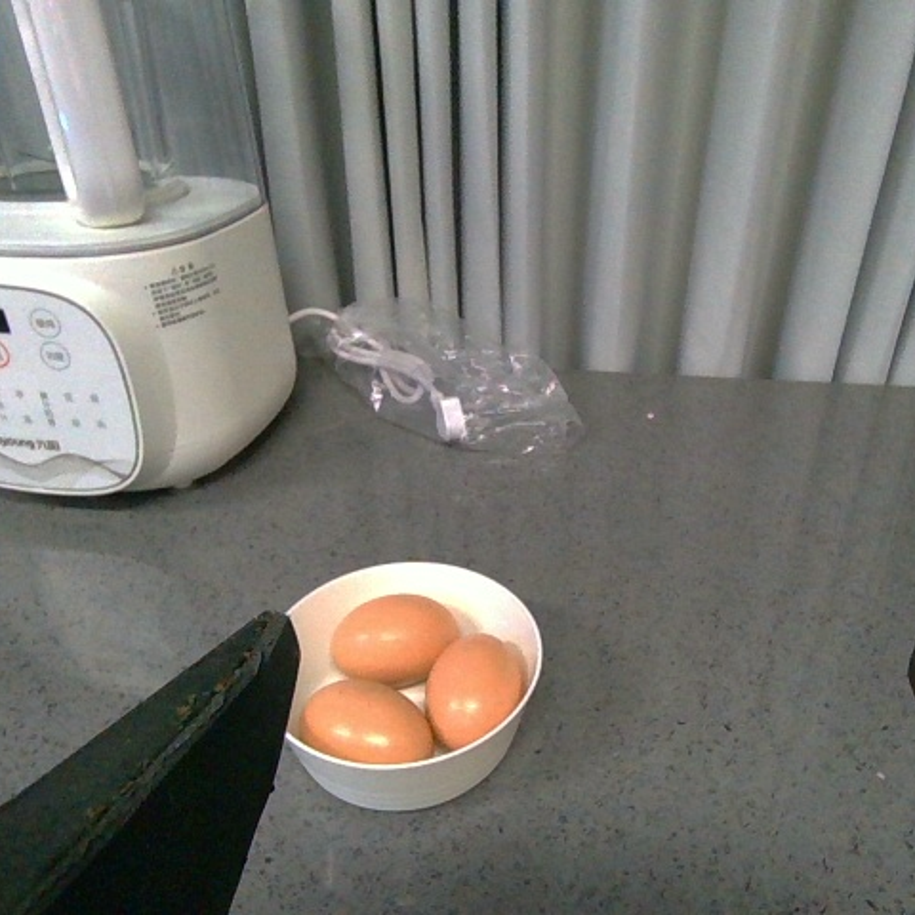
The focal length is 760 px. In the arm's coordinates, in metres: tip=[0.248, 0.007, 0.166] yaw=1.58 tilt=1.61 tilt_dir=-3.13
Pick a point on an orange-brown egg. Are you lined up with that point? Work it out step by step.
Orange-brown egg: pixel (475, 685)
Where the gripper would land if lowered straight down: below the picture
Error right in the picture ≈ -0.034 m
Error up in the picture ≈ 0.155 m
Picture right, in the arm's axes = (cos(yaw), sin(yaw)) = (cos(1.58), sin(1.58)) = (-0.009, 1.000)
Picture up, in the arm's axes = (-sin(yaw), cos(yaw)) = (-1.000, -0.009)
Move = error right × picture right + error up × picture up = -0.034 × (-0.009, 1.000) + 0.155 × (-1.000, -0.009) = (-0.155, -0.035) m
Target = tip + move = (0.248, 0.007) + (-0.155, -0.035) = (0.093, -0.028) m
Length of the move = √((-0.155)² + (-0.035)²) = 0.159 m
Lined up (within 0.02 m)? 0.159 ≥ 0.02, so no
